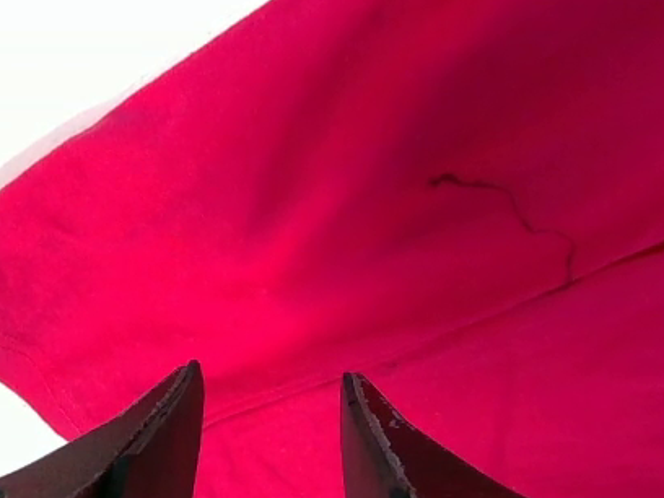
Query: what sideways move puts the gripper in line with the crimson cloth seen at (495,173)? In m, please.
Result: right by 0.058 meters
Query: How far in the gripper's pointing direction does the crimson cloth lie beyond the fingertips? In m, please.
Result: 0.053 meters
